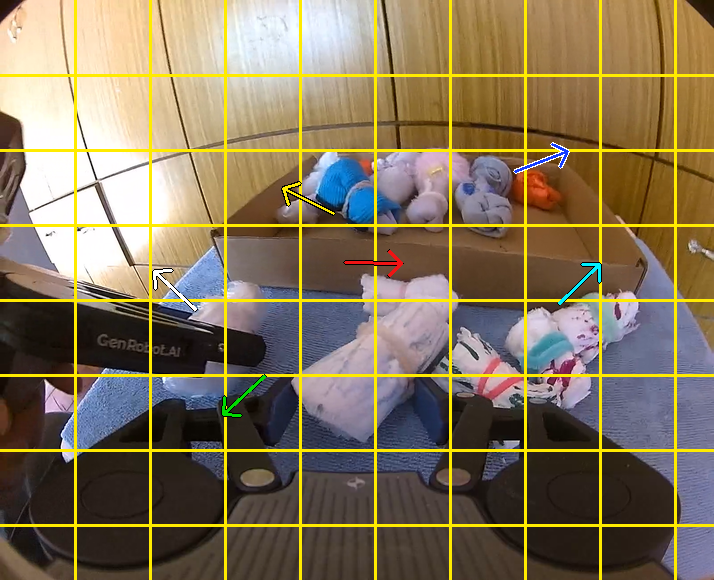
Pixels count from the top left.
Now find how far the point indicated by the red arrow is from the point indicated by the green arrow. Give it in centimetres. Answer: 14.8 centimetres
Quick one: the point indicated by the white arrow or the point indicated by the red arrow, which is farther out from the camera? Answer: The point indicated by the white arrow
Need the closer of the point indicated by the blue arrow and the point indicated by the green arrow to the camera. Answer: The point indicated by the green arrow
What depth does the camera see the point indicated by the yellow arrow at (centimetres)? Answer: 32.0 centimetres
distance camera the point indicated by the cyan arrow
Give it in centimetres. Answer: 15.8 centimetres
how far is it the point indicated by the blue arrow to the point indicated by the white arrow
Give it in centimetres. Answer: 79.9 centimetres
